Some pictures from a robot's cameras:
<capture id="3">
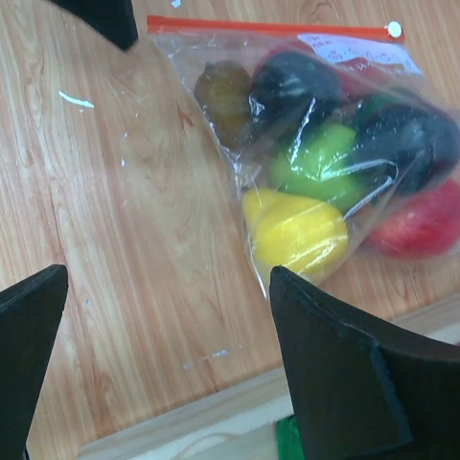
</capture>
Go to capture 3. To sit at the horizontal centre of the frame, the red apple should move left.
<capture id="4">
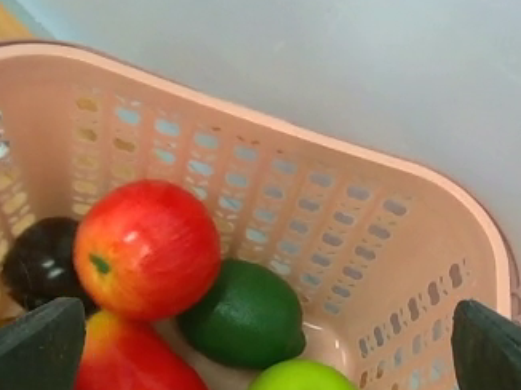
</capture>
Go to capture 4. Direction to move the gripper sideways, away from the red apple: right.
